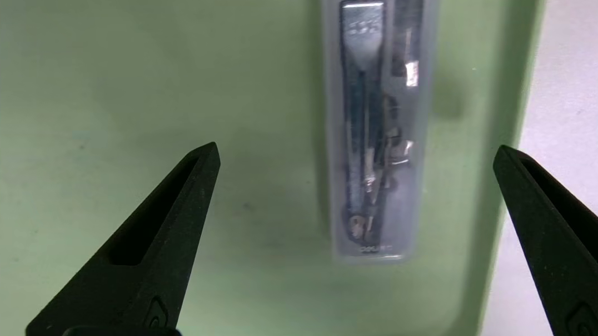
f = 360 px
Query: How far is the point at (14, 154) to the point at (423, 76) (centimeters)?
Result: 16.2
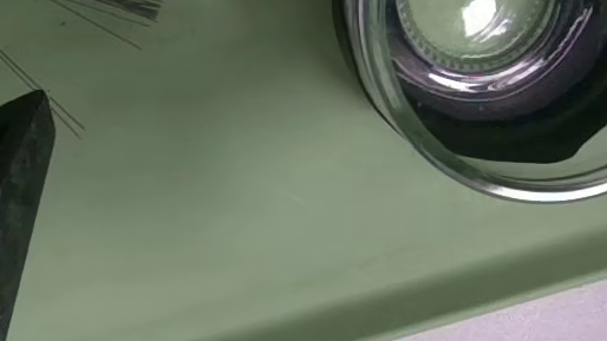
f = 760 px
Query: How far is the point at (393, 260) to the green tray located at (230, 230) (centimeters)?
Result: 4.4
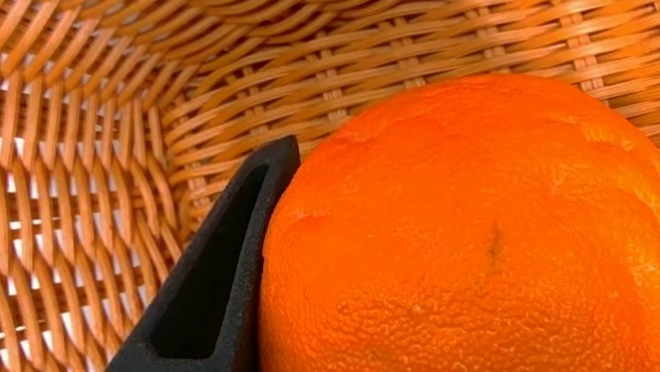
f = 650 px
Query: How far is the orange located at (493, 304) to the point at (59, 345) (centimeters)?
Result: 14.2
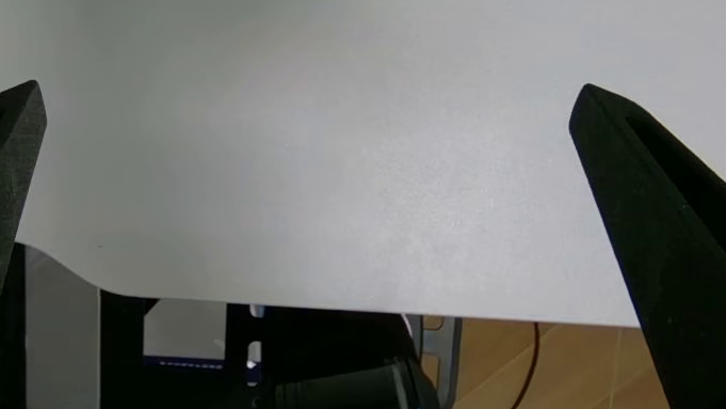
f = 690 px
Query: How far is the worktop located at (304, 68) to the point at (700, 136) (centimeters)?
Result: 18.0
